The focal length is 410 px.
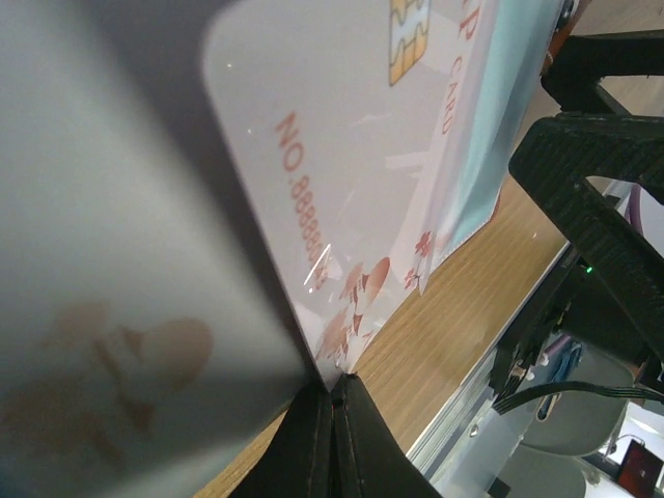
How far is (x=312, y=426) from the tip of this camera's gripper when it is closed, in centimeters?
2.8

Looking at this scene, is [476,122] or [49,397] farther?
[476,122]

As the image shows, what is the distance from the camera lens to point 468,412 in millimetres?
263

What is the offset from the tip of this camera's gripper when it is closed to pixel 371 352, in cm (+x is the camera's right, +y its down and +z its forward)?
(1.1, -0.5, 2.5)

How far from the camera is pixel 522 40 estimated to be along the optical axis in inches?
3.74

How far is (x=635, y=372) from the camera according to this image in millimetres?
273

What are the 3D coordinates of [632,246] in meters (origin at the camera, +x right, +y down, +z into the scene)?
(0.069, -0.002, 0.091)

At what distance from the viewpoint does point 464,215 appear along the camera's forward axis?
0.118m

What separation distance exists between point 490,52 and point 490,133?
0.081ft

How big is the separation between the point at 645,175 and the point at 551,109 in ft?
0.272

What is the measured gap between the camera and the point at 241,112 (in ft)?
0.135

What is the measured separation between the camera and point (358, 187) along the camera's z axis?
0.063m

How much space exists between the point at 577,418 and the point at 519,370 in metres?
0.644

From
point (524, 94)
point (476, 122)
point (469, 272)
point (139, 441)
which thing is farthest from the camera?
point (469, 272)

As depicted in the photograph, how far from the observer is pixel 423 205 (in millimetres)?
88

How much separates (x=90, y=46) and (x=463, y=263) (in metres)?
0.136

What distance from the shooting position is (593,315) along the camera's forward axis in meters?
0.279

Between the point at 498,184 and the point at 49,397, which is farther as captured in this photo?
the point at 498,184

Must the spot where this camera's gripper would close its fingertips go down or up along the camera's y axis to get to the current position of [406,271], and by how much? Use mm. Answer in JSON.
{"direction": "up", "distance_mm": 30}

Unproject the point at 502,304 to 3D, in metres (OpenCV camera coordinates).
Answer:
(0.093, 0.028, 0.219)

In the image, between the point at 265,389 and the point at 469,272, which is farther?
the point at 469,272

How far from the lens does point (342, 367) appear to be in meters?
0.091

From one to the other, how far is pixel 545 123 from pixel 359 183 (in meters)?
0.051

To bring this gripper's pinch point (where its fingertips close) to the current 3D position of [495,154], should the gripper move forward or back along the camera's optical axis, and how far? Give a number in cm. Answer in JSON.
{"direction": "forward", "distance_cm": 2.0}

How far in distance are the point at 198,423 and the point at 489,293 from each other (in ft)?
0.526

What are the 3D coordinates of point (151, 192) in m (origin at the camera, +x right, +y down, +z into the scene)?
(-0.017, -0.006, 0.039)

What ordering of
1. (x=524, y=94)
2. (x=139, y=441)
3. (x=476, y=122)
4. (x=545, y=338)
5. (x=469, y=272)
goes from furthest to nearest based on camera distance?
(x=545, y=338) > (x=469, y=272) > (x=524, y=94) > (x=476, y=122) > (x=139, y=441)
